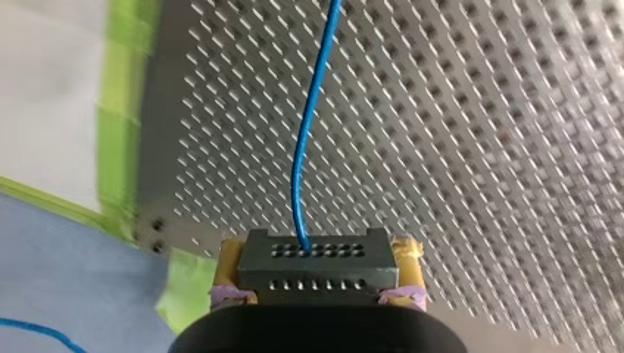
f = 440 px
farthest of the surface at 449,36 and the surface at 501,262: the surface at 501,262
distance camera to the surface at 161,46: 36.3 cm
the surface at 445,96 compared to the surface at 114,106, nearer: the surface at 445,96
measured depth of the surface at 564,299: 38.4 cm
